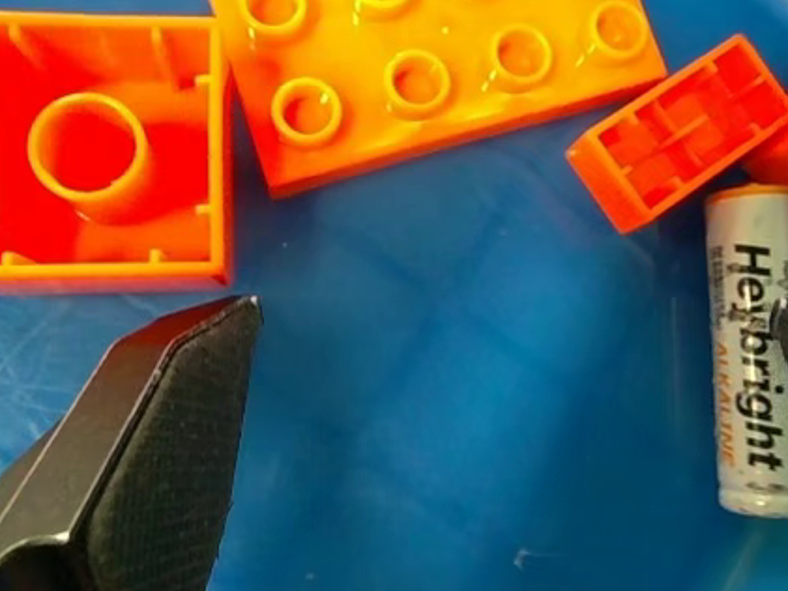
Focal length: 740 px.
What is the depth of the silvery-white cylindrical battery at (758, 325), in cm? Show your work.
Real size ≈ 4.9 cm
Edge pixels: (749, 186), (772, 516)
Size in pixels = √((772 - 749)² + (516 - 186)²) = 331 px
Distance from the camera = focal length · real size / size in pixels = 740 · 4.9 / 331 = 11.0 cm
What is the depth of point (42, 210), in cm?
10.2
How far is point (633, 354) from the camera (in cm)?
12.1
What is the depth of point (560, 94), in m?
0.117
